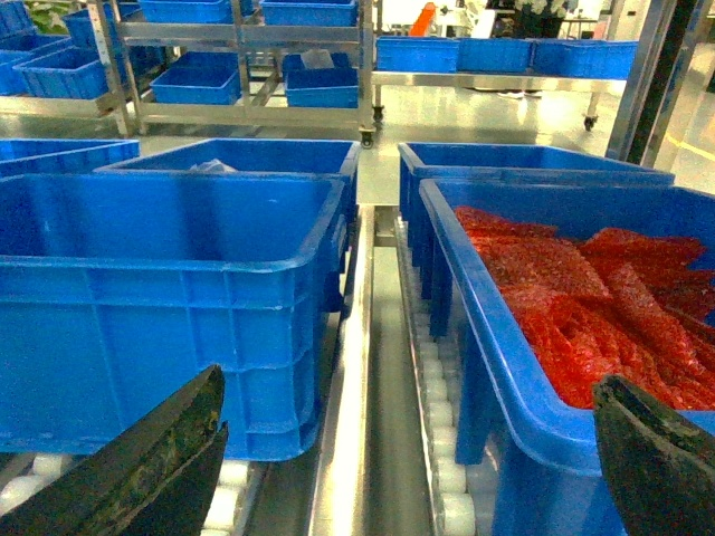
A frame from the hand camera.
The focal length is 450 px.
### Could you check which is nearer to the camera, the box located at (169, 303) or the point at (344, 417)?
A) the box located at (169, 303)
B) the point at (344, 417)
A) the box located at (169, 303)

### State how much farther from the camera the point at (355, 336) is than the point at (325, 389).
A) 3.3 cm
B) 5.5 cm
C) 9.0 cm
C) 9.0 cm

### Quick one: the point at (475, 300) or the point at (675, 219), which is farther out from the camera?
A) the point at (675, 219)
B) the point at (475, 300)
A) the point at (675, 219)

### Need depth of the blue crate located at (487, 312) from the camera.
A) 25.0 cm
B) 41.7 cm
A) 25.0 cm

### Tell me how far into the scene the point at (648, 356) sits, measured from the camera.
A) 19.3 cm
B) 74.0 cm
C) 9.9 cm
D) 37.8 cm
D) 37.8 cm

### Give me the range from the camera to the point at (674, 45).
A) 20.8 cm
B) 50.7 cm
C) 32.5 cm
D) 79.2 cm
D) 79.2 cm

